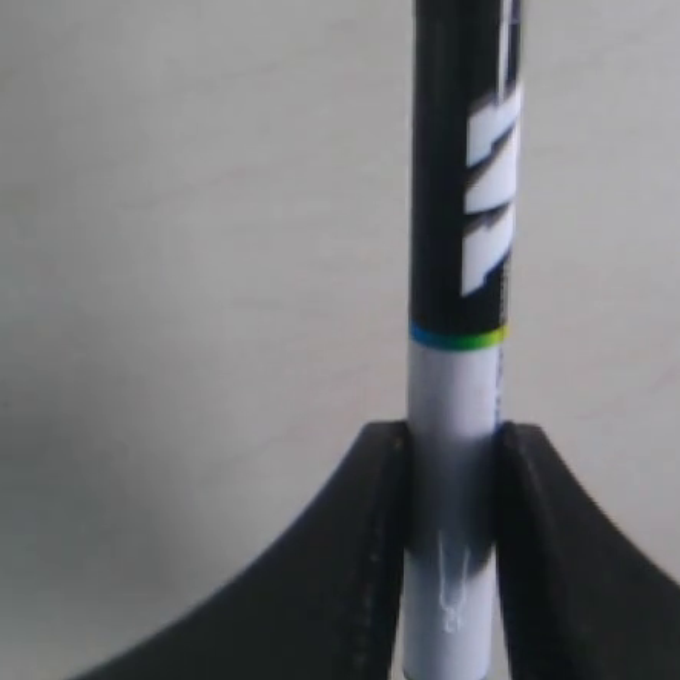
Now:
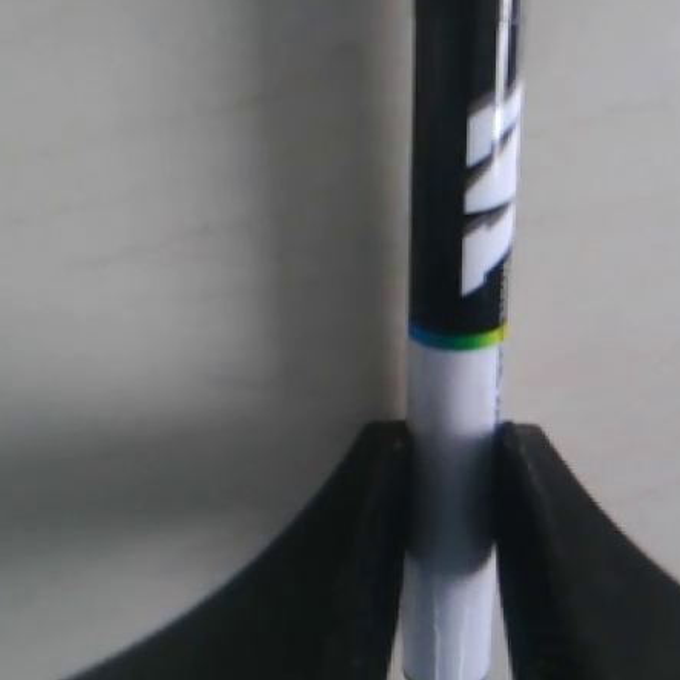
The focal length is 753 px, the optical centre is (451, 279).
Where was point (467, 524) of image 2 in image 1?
moved
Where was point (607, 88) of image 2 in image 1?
[533, 45]
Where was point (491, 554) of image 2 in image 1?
moved
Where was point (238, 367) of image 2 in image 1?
[250, 286]
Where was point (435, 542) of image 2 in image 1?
moved
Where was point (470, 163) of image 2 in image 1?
moved
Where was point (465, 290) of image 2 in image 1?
moved
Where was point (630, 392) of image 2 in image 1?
[577, 302]
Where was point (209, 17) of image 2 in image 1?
out of view
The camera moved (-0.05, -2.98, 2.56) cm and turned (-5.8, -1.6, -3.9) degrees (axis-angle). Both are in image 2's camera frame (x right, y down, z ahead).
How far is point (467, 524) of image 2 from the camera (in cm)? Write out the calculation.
In image 1: it moved, so can't triangulate
Estimated depth: about 10.7 cm
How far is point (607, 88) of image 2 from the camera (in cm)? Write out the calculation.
In image 1: (533, 45)
Lens distortion: small
Corrected for the turn = (533, 45) rotated by (5.8, 1.6, 3.9) degrees = (577, -35)
Disparity in y = -35 - 88 = -123 px
Pixels from centre = -35 - 279 = -314 px
Depth = (focal length * move down - pixels from centre * move ahead) / disparity = (753 * (-2.98) - (-314) * 2.56) / (-123) = (-2243.94 - (-803.84)) / (-123) = -1440.1 / (-123) = 11.7 cm
